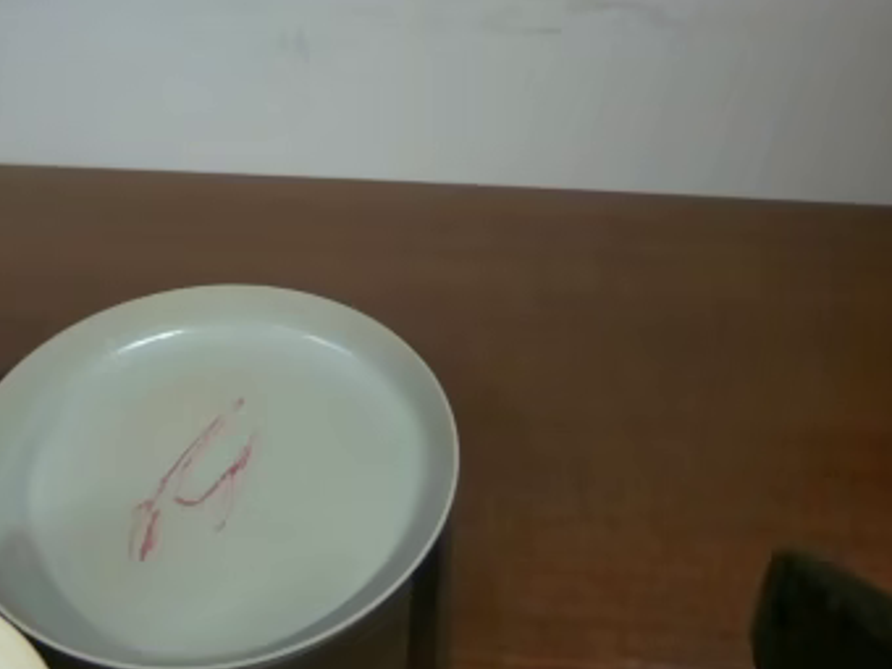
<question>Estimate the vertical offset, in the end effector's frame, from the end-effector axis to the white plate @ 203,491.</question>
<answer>down by 141 mm</answer>
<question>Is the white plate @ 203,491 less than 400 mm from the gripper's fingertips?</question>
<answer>yes</answer>
